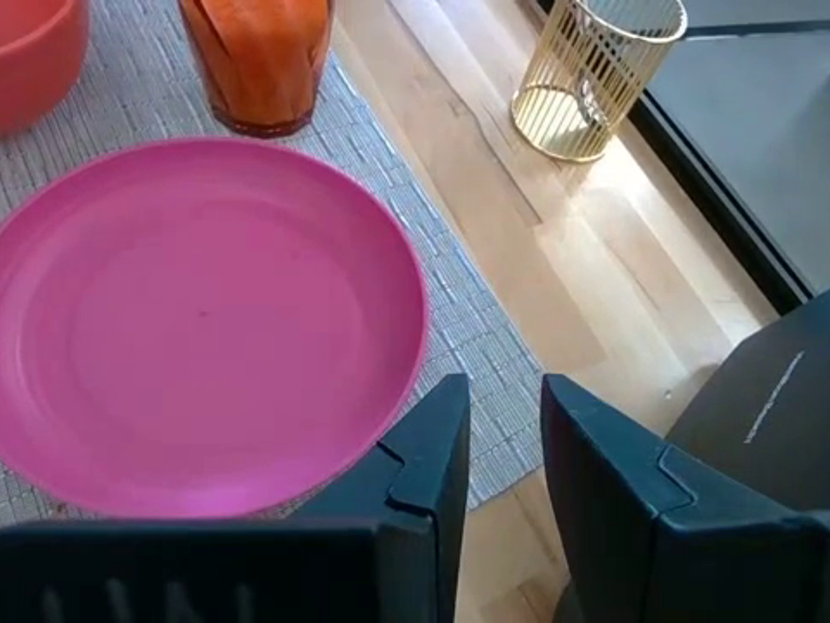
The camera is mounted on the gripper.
### If someone accidentally deleted half the image and the part of the grey placemat at [134, 102] survived, which half went, left or right?
Right.

### In a left-to-right scan of the image, is the grey placemat at [134, 102] met before or after the midpoint?
Before.

